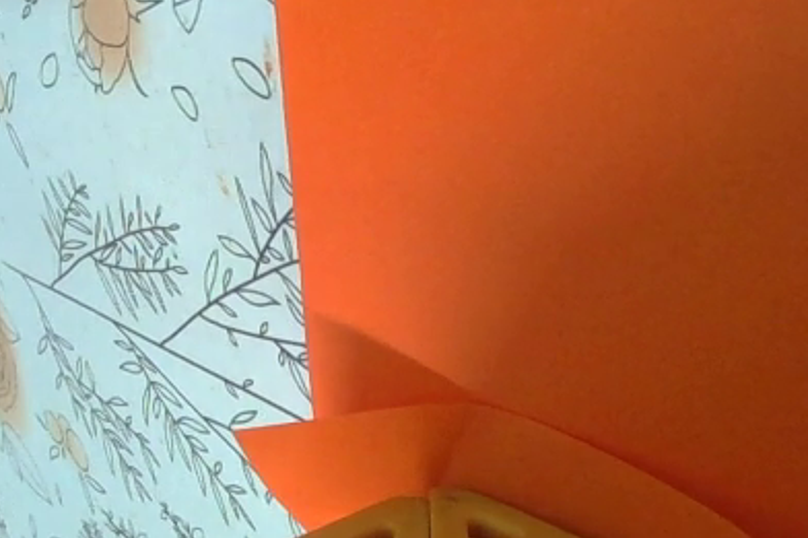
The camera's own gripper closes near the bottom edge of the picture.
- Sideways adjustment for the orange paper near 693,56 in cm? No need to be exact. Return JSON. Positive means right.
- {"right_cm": 2}
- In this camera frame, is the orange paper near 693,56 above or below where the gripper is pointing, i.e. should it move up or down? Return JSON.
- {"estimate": "up"}
